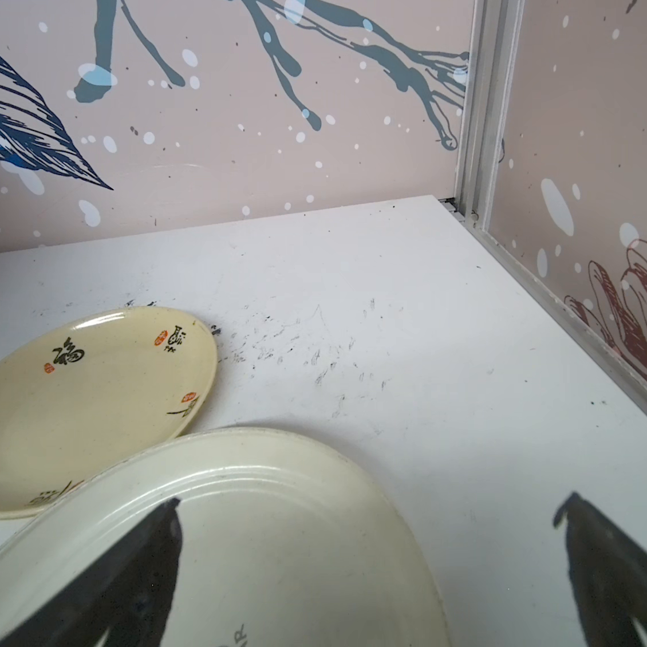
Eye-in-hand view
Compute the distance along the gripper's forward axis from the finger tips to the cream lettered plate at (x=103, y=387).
15.2 centimeters.

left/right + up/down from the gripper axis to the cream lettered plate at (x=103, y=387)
18.4 centimeters left; 8.2 centimeters down.

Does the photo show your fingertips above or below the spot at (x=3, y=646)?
Above.

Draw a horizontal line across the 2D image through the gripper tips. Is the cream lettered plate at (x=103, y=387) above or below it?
Above.

